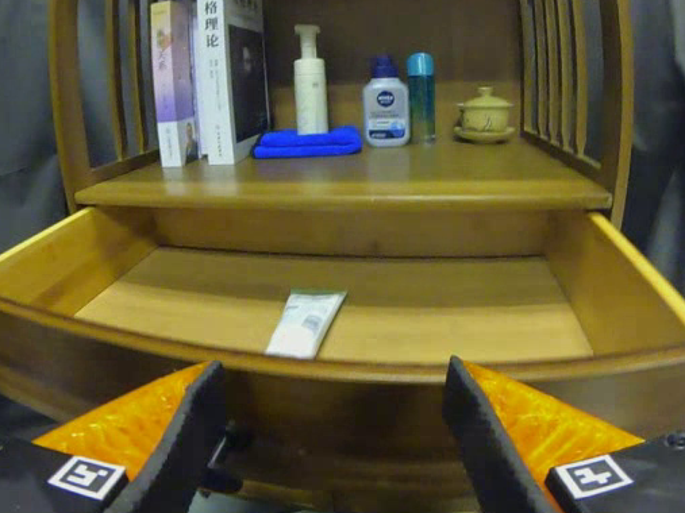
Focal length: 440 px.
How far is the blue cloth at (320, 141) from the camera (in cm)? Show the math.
True size ≈ 13.3 cm
Edge pixels: (254, 146), (360, 139)
Size in pixels = √((360 − 254)² + (146 − 139)²) = 106 px
Distance = focal length × true size ÷ size in pixels = 440 × 13.3 ÷ 106 = 55.2 cm
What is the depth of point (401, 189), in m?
0.373
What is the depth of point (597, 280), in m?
0.295
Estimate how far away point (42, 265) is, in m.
0.335
